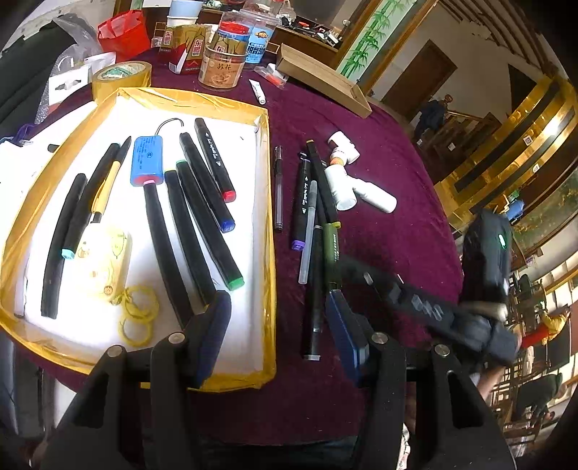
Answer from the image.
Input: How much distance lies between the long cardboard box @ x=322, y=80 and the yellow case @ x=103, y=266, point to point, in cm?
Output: 58.5 cm.
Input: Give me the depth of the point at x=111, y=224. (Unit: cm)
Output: 15.7 cm.
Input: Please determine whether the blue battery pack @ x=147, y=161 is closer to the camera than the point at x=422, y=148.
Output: Yes.
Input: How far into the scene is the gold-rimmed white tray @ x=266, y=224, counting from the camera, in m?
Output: 0.177 m.
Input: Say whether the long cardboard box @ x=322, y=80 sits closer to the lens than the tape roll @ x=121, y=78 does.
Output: No.
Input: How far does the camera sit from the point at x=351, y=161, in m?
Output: 0.364 m.
